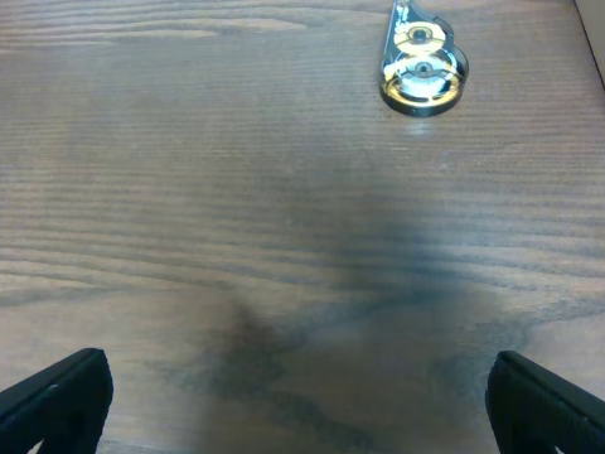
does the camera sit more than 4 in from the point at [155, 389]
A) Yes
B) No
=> A
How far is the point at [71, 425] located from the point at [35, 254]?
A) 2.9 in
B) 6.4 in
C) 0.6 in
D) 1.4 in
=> B
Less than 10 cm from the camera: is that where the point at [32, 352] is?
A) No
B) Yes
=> A
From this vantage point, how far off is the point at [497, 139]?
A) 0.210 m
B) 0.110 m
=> A
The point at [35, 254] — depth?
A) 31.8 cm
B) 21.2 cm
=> B
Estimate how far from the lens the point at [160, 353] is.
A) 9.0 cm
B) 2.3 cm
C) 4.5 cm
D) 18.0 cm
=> D
